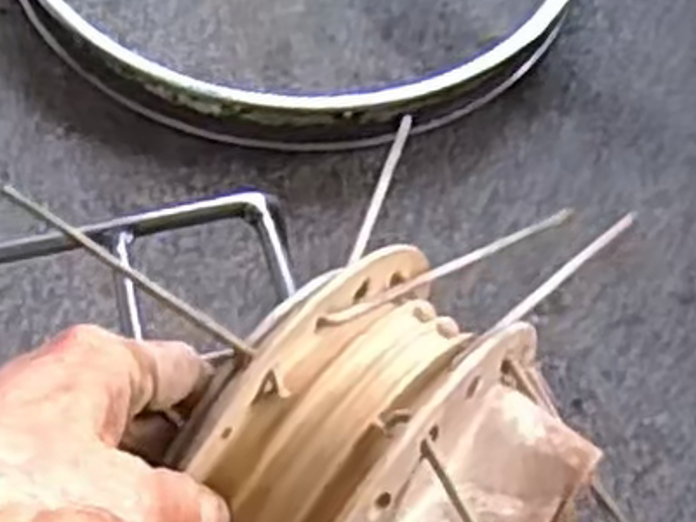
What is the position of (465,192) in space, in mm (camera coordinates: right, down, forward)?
(84, -50, 831)

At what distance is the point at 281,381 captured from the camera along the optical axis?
0.364m

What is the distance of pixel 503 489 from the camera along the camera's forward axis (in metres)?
0.370

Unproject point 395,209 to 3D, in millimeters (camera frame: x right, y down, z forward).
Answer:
(33, -37, 815)

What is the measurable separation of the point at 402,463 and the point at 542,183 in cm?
51.9

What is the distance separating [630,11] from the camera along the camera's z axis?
0.925 m

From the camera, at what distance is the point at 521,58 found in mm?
872

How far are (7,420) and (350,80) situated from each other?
0.618 m

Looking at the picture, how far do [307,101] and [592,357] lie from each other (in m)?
0.261

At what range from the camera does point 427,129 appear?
0.846m

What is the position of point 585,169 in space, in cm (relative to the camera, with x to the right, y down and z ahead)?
(17.2, -6.7, 84.4)

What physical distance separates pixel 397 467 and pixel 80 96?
1.861 ft

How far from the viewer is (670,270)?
0.812m

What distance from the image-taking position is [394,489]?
34.6 cm

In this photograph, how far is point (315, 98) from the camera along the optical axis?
822 millimetres

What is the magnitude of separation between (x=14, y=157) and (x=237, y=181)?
15.6 centimetres

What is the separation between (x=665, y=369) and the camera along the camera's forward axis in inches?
30.62
